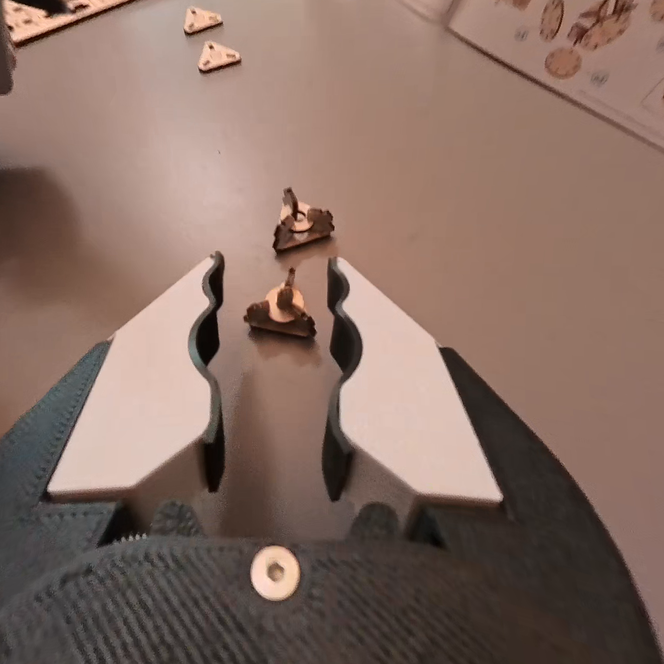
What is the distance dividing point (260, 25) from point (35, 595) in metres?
0.336

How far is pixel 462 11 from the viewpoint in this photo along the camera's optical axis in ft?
0.874

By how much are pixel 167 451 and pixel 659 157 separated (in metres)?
0.295

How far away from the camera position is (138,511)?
2.47 inches

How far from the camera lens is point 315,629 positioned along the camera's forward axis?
0.049 metres

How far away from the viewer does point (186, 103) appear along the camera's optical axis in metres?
0.231

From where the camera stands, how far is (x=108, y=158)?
20.8cm

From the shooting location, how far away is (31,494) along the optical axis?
0.193 feet

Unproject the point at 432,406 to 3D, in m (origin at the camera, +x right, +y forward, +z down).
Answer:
(0.018, 0.083, 0.014)

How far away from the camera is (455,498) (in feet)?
0.224

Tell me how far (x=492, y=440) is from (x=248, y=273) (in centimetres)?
13.9

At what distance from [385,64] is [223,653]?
1.002 ft

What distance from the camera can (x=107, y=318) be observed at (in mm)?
173

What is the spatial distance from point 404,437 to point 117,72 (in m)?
0.295

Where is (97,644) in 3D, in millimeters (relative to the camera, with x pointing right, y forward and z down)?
(-26, 44, 34)

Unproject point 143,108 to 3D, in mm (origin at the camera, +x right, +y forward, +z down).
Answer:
(-118, 226, -140)

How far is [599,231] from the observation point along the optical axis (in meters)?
0.218

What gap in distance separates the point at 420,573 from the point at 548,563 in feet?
0.064
